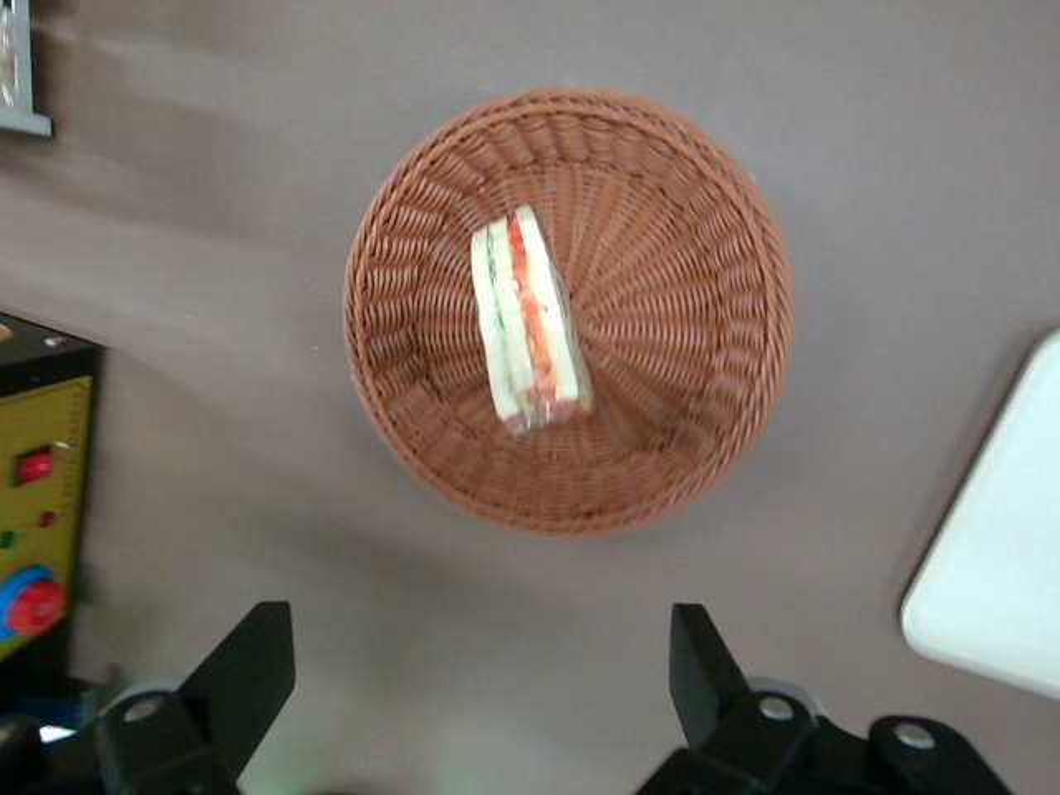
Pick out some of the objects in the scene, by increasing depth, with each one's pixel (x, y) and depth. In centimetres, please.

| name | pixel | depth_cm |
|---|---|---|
| wrapped sandwich | [537, 375] | 36.3 |
| brown wicker basket | [673, 264] | 44.4 |
| yellow black control box | [48, 378] | 47.5 |
| white plastic tray | [984, 598] | 48.9 |

